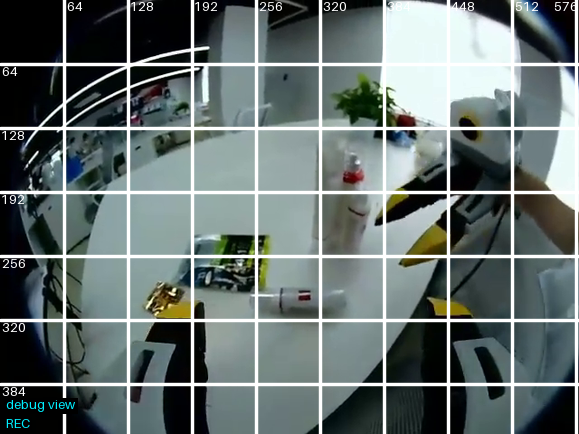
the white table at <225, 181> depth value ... 51.5 cm
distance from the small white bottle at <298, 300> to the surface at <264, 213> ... 22.7 cm
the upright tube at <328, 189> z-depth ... 24.7 cm
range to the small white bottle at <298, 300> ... 22.1 cm
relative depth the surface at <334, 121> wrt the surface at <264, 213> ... 100.8 cm
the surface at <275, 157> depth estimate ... 66.3 cm
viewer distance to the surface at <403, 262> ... 15.1 cm
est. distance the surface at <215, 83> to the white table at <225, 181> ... 251.8 cm
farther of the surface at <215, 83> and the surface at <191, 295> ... the surface at <215, 83>
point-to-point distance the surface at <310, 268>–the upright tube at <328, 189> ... 12.8 cm
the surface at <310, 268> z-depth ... 29.6 cm
